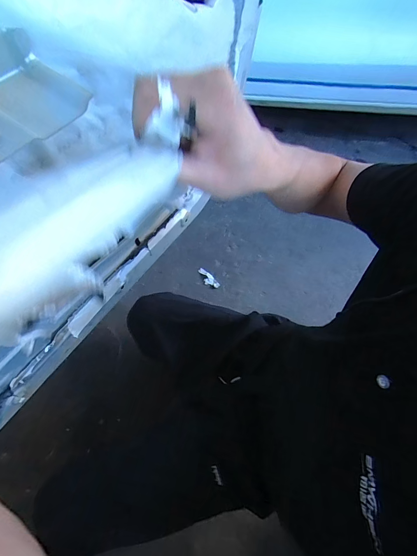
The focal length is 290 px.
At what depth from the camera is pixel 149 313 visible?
0.786 meters

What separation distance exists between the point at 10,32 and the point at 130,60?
0.095 meters

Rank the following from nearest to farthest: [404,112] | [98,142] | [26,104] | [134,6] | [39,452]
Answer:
[26,104] → [134,6] → [98,142] → [39,452] → [404,112]

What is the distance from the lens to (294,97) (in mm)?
1502

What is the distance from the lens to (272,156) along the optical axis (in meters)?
0.254

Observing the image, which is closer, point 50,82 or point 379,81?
point 50,82

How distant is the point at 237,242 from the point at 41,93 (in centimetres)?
110.9

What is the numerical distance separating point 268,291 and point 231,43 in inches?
34.74

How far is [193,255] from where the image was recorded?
1.218 meters

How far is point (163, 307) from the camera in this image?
765 mm

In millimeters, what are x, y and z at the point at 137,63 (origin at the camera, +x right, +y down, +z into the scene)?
(-63, -192, 255)

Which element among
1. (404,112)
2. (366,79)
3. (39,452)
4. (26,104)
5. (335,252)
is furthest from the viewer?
(404,112)

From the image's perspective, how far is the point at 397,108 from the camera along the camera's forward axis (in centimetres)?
165.4

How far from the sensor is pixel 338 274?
1247 millimetres

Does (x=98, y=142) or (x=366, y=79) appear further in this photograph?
(x=366, y=79)

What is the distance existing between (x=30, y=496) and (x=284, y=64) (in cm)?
182.9

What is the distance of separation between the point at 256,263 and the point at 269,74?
91.5 centimetres

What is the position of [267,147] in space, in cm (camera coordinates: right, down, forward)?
(5.1, -11.3, 24.7)

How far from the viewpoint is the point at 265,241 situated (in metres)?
1.314

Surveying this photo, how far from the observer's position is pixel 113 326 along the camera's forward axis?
1001 mm

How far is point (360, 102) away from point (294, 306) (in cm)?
132.0

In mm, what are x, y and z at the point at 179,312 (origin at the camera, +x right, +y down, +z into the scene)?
(-75, 89, 742)

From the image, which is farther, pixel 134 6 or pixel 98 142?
pixel 98 142
